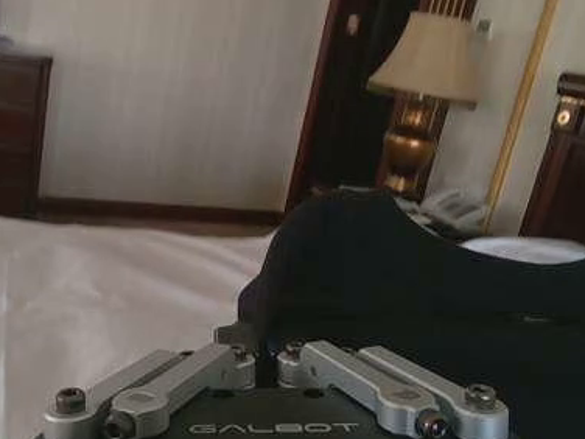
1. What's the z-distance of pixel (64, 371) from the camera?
83cm
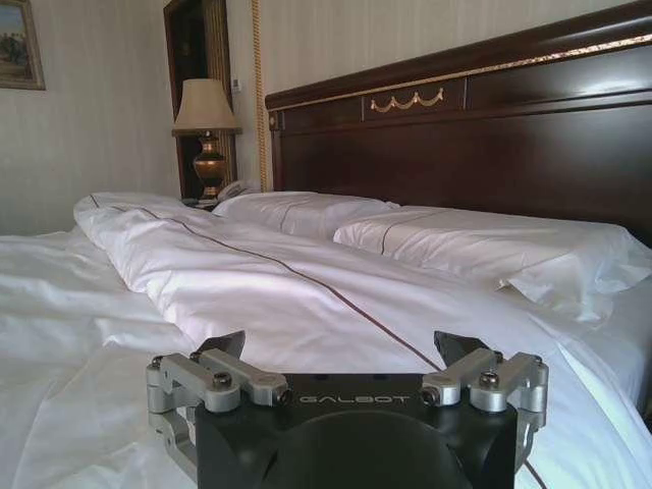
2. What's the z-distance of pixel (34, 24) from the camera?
288cm
